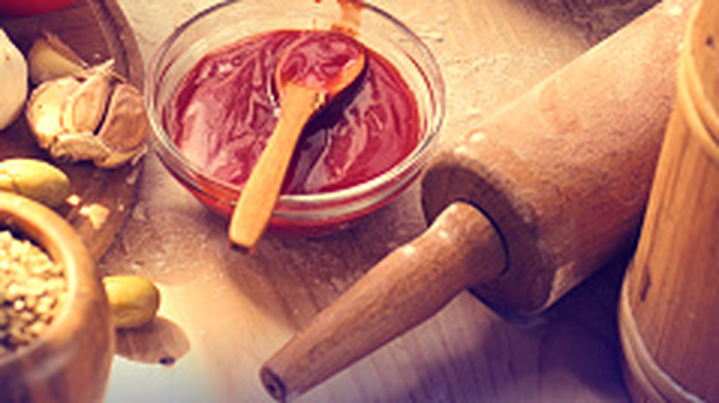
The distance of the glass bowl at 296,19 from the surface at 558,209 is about seventeen centimetres.
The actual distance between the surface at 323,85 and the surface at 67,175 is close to eleven centimetres.
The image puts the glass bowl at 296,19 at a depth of one hundred three centimetres.
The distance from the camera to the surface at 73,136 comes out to ninety-five centimetres.
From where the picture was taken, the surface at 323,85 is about ninety-seven centimetres away.
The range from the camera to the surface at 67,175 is ninety-six centimetres.
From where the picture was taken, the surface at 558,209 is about ninety-one centimetres away.
